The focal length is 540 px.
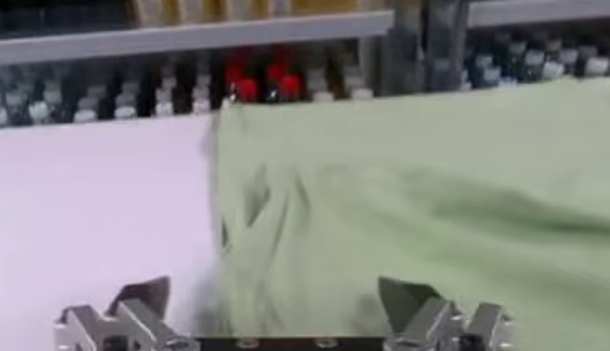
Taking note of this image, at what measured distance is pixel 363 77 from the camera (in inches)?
41.45

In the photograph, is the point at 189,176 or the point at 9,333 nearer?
the point at 9,333

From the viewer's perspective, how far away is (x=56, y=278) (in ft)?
0.824

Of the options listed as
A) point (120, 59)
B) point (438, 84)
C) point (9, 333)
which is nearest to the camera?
point (9, 333)

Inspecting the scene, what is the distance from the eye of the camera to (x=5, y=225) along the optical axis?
0.936 ft

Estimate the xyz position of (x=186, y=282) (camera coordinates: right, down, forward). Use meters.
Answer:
(-0.056, 0.050, 0.250)

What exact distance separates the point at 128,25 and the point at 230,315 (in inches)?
30.23

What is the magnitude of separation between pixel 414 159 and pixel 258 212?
0.108m

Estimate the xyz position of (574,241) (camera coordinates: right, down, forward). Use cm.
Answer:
(13.1, 3.2, 28.2)

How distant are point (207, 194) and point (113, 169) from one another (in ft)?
0.230

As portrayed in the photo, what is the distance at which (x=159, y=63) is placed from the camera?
1.137 metres

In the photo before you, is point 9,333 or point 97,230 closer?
point 9,333

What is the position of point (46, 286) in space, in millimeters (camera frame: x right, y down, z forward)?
(-123, 53, 247)

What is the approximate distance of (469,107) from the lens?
404 millimetres

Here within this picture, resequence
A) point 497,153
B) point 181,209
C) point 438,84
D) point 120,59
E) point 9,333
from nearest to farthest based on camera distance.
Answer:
point 9,333 < point 181,209 < point 497,153 < point 438,84 < point 120,59

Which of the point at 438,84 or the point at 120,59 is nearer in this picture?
the point at 438,84

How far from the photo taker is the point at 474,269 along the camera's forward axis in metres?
0.265

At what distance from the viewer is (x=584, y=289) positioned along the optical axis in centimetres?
25.3

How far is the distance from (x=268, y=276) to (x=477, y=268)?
99 millimetres

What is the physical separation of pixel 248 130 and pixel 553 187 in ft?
0.618

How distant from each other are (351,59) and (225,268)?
93.1 cm

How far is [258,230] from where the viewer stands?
282 millimetres

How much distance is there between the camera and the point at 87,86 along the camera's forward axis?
1069 millimetres
